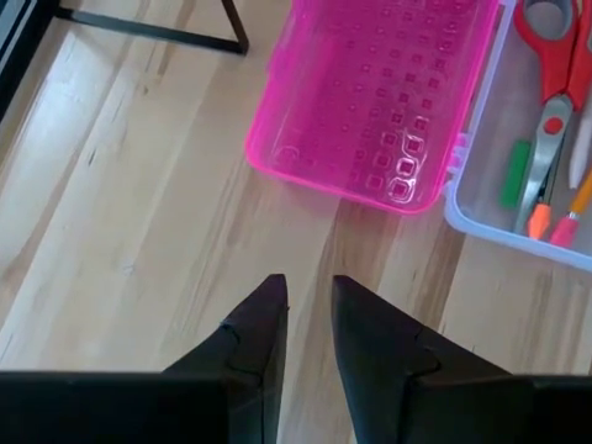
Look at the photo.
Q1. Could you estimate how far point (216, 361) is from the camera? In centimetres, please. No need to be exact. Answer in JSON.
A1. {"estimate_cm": 6}

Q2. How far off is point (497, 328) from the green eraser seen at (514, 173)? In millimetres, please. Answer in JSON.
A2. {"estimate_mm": 103}

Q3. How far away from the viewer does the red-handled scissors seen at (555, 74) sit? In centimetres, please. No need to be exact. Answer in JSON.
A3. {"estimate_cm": 27}

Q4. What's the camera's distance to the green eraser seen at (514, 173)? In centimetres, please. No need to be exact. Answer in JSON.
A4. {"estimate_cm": 27}

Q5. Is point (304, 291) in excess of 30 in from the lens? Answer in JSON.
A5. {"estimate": false}

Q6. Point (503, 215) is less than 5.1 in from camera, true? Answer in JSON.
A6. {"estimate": false}

